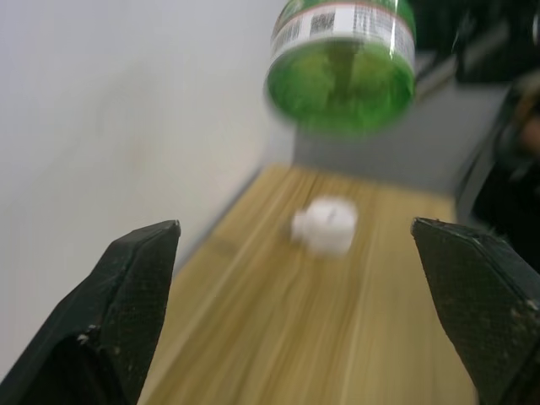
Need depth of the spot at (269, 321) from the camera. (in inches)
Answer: About 12.6in.
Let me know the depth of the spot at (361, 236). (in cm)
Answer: About 42.0cm.
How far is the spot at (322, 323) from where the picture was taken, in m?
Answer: About 0.316m.
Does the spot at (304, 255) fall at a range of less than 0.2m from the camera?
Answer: Nope.
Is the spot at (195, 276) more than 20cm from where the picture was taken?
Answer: Yep.
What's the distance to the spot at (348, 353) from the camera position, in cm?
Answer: About 29.0cm.
